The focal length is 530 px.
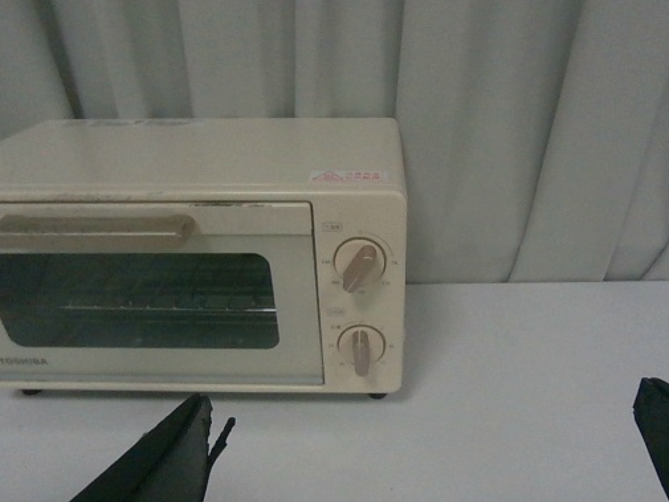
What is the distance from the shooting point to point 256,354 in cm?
40.2

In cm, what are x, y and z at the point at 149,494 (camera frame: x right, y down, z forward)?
(-2.7, 3.5, 7.6)

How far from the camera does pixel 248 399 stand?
466 mm

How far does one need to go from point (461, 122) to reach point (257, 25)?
20.4cm

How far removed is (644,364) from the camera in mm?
491

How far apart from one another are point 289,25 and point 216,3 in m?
0.063

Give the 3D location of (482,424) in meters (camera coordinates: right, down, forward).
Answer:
(0.125, 0.146, 0.430)

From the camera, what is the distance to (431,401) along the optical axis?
45.6 cm

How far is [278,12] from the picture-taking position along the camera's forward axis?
18.51 inches

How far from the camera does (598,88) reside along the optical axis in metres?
0.462

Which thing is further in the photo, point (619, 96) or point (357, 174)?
point (619, 96)

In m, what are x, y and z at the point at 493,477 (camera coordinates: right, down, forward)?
(0.120, 0.171, 0.384)

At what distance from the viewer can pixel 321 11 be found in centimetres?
45.7

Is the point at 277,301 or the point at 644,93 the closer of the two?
the point at 277,301

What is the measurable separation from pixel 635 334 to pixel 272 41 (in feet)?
1.520

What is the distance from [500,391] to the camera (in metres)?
0.465

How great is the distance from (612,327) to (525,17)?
1.066 feet

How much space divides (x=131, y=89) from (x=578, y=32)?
0.405 m

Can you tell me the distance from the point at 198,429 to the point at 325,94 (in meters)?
0.447

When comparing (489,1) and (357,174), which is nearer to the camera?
(357,174)

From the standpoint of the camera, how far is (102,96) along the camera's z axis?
0.521m
